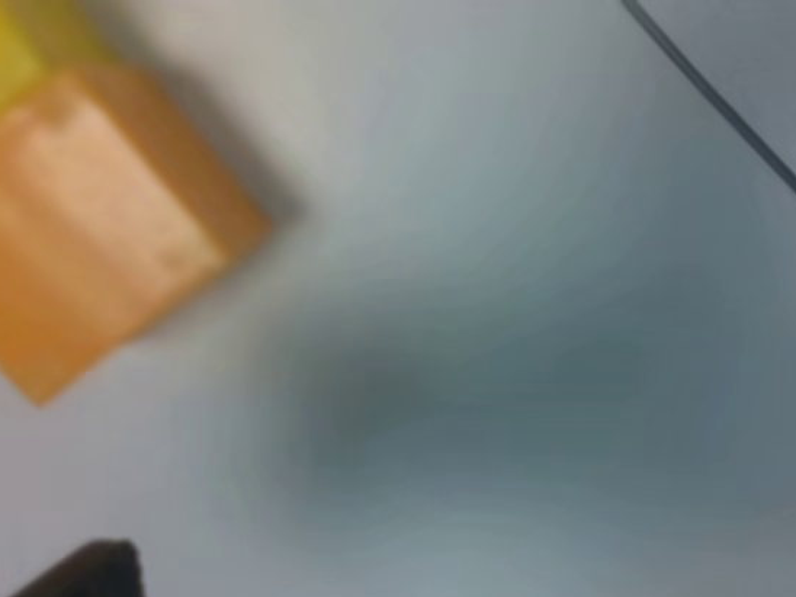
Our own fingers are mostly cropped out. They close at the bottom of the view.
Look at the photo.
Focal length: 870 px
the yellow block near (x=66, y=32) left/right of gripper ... left
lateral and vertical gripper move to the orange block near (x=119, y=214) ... left by 5.8 cm and up by 4.1 cm
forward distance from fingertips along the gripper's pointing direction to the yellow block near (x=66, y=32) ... 6.6 cm
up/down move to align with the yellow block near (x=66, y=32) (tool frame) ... up by 6.7 cm
